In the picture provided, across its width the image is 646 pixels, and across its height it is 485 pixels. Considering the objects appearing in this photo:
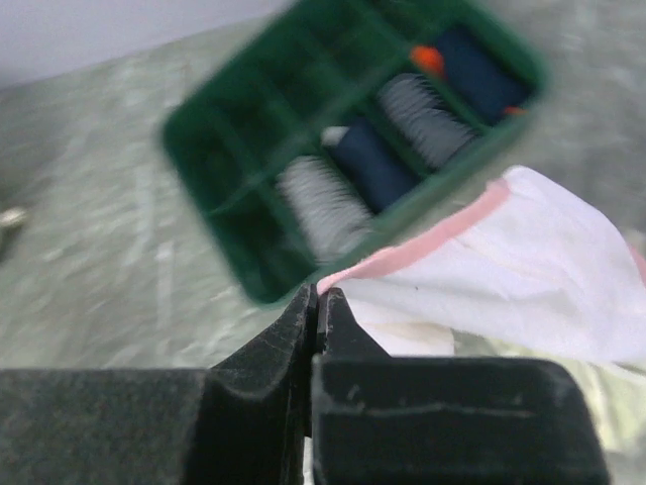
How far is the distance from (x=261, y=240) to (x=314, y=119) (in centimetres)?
13.9

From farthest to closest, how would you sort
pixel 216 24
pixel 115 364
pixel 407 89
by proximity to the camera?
pixel 216 24
pixel 115 364
pixel 407 89

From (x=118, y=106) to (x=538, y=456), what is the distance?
660mm

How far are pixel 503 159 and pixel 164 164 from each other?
0.391 m

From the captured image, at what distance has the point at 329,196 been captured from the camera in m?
0.402

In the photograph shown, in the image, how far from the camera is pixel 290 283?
44.7cm

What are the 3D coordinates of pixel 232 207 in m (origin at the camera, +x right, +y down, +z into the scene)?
(-0.086, -0.034, 0.424)

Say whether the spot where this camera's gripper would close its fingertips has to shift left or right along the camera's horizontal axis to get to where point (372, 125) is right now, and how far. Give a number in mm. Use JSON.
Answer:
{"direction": "right", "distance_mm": 45}

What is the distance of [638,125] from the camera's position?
365 mm

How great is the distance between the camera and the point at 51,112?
0.636m

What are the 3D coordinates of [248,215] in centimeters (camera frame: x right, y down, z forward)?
(-7.5, -2.7, 44.9)

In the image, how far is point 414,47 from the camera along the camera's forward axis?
0.384 metres

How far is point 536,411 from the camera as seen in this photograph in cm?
3.1

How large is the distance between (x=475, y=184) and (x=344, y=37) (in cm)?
21.2

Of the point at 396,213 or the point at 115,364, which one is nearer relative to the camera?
the point at 396,213

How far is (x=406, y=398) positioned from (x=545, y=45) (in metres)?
0.472

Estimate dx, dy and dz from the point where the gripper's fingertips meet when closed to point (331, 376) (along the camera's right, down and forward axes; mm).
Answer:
(0, -7, -114)

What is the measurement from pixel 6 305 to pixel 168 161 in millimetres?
349

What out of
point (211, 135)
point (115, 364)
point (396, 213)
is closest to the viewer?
point (396, 213)

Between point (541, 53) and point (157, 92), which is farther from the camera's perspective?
point (157, 92)

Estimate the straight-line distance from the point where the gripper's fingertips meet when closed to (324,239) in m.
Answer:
0.242

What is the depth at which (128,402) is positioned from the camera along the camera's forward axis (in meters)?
0.033

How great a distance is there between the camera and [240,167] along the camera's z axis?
18.82 inches

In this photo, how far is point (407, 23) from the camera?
1.380 ft

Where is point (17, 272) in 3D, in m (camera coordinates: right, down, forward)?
(-0.408, 0.040, 0.598)

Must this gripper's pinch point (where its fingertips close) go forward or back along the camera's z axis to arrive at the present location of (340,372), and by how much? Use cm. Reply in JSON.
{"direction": "back", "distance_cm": 11.5}
